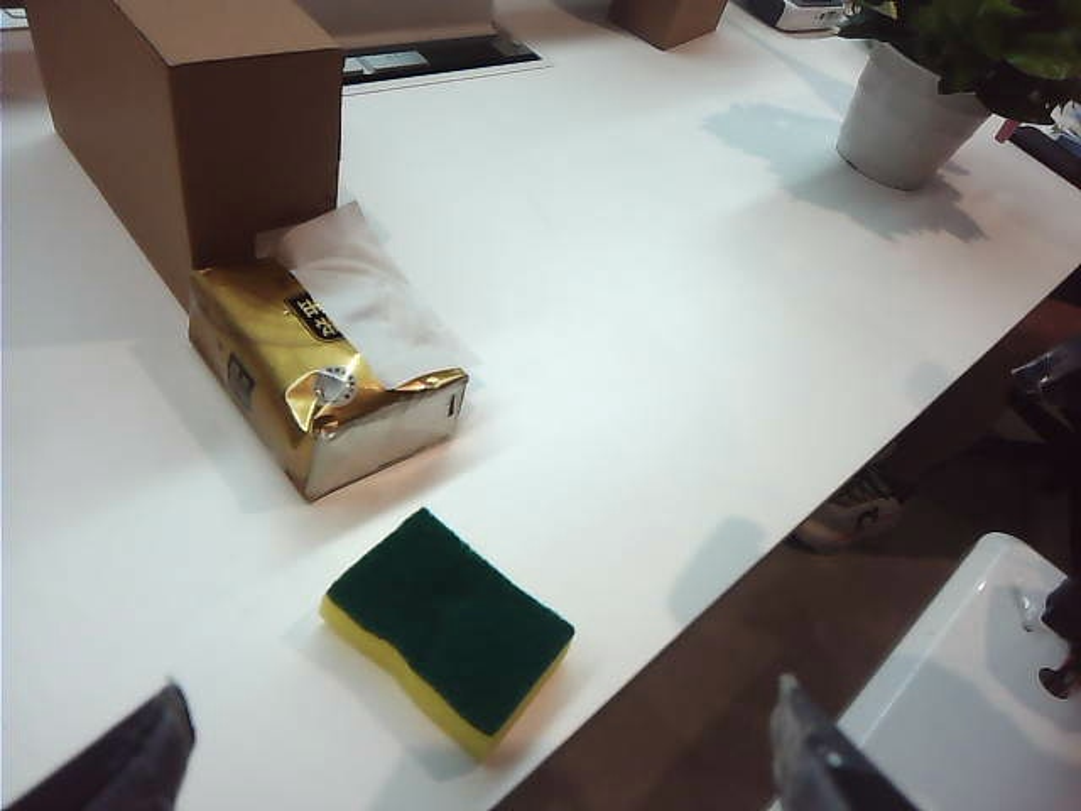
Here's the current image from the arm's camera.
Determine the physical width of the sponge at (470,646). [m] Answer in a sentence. The true width of the sponge at (470,646) is 0.068 meters.
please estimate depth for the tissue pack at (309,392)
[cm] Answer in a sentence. The tissue pack at (309,392) is at a depth of 39.3 centimeters.
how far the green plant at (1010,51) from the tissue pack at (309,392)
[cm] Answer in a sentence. The green plant at (1010,51) and the tissue pack at (309,392) are 71.7 centimeters apart.
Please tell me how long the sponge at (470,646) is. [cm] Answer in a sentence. In the real world, the longest dimension of the sponge at (470,646) is about 10.3 centimeters.
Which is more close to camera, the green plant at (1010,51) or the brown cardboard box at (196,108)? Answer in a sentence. Between the green plant at (1010,51) and the brown cardboard box at (196,108), the one closer to the camera is the brown cardboard box.
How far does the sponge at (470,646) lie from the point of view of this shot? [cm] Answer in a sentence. The sponge at (470,646) is at a depth of 35.8 centimeters.
